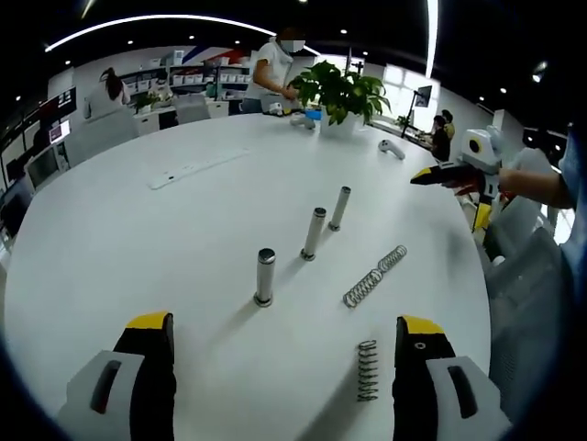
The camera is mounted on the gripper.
| the spot at [271, 190] depth (from camera) | 0.305 m. |
| closer to viewer the spot at [176, 299] vs the spot at [360, 84] | The spot at [176, 299]. |
| the spot at [431, 203] camera range | 0.378 m. |
| farther target (the spot at [346, 312], the spot at [431, 251]) | The spot at [431, 251]. |
